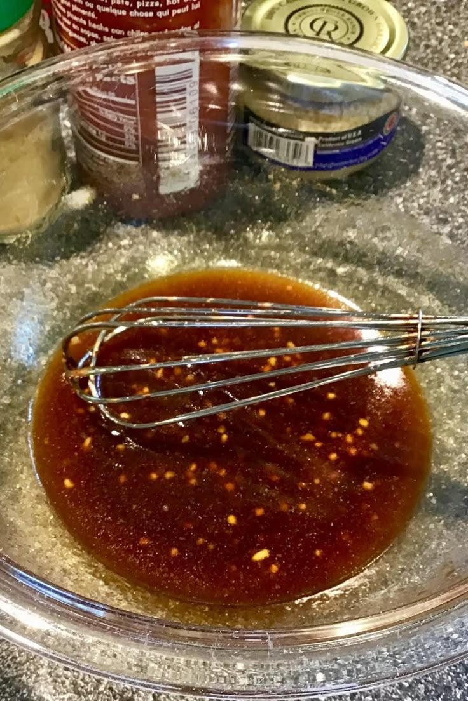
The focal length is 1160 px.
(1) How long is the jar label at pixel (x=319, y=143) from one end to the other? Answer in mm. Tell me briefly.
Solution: Looks like 61 mm.
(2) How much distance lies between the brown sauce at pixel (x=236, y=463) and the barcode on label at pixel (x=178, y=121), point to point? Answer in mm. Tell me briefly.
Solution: The distance is about 144 mm.
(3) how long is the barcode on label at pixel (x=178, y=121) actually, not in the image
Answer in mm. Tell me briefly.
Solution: Around 57 mm, longest side.
